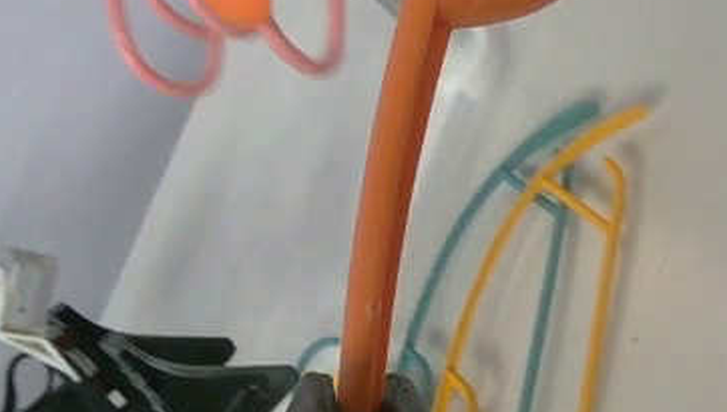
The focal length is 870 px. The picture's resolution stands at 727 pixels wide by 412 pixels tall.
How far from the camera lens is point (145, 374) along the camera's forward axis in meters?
0.459

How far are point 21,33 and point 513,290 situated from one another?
552 millimetres

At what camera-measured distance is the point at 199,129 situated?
0.837 m

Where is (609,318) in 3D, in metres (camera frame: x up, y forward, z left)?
(-0.063, 0.479, -0.137)

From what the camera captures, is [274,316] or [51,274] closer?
[51,274]

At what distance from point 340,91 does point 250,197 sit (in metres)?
0.119

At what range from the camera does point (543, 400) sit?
48.7 cm

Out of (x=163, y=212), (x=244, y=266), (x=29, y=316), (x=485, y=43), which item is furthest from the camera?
(x=163, y=212)

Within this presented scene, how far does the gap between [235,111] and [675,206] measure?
1.470ft

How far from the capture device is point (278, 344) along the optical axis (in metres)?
0.653

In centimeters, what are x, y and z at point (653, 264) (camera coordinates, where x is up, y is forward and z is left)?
(-3.2, 47.5, -16.0)

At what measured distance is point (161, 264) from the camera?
80.0cm

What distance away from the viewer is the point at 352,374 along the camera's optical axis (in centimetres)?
12.3

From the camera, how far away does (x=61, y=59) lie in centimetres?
85.8

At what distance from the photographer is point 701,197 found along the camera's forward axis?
471mm

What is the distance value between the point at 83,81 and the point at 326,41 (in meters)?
0.275

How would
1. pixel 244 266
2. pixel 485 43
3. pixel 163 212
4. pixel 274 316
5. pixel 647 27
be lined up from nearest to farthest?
pixel 647 27 → pixel 485 43 → pixel 274 316 → pixel 244 266 → pixel 163 212

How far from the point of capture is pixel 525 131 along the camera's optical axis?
1.876 feet

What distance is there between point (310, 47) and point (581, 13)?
270mm

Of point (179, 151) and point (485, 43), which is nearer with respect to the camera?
point (485, 43)

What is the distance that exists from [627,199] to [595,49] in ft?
0.367

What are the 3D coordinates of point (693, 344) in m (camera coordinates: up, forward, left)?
(-0.072, 0.442, -0.171)
